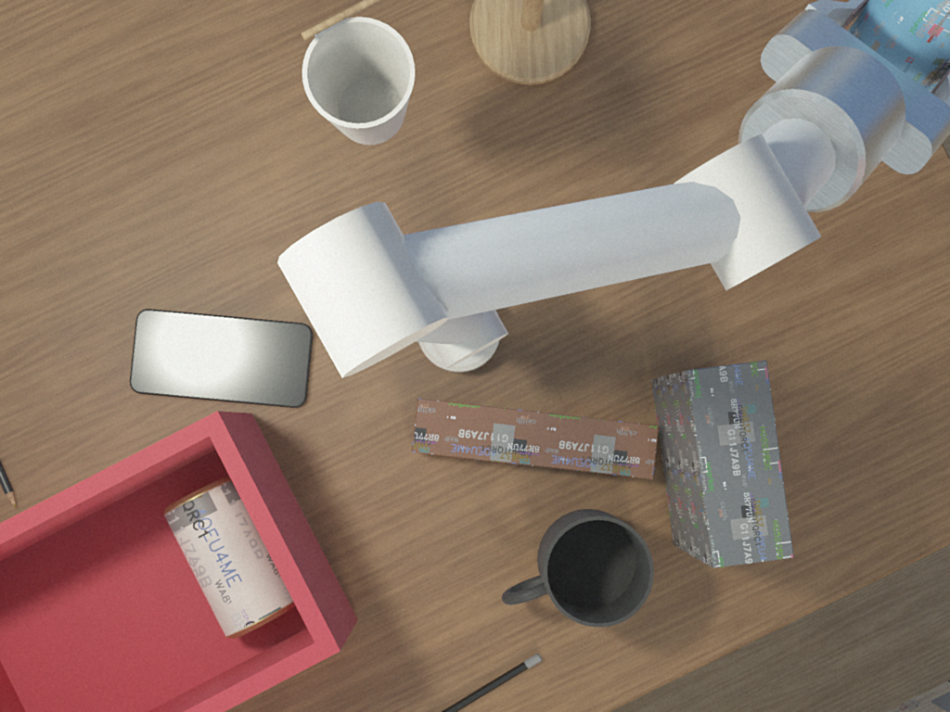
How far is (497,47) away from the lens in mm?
1235

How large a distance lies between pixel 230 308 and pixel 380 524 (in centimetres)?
22.8

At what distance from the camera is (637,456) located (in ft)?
3.91

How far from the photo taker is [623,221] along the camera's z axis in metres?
0.66

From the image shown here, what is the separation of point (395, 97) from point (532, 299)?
422 mm

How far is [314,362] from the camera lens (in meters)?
1.23

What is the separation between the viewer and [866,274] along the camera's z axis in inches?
48.85

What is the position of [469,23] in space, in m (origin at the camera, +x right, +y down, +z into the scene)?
(-0.004, -0.289, 1.239)

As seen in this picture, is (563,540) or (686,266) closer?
(686,266)

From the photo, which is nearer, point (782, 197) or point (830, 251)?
point (782, 197)

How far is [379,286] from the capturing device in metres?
0.60

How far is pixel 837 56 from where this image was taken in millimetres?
772

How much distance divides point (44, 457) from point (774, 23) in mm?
739

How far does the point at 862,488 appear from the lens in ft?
4.04

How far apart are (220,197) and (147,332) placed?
0.13 metres

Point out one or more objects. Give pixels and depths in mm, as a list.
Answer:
- cup [360, 78]: 1036 mm
- box [535, 438]: 1191 mm

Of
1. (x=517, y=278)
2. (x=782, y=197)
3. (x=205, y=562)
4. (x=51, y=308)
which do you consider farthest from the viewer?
(x=51, y=308)

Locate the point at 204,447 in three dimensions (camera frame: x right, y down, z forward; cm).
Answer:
(-21.6, 7.3, 114.1)
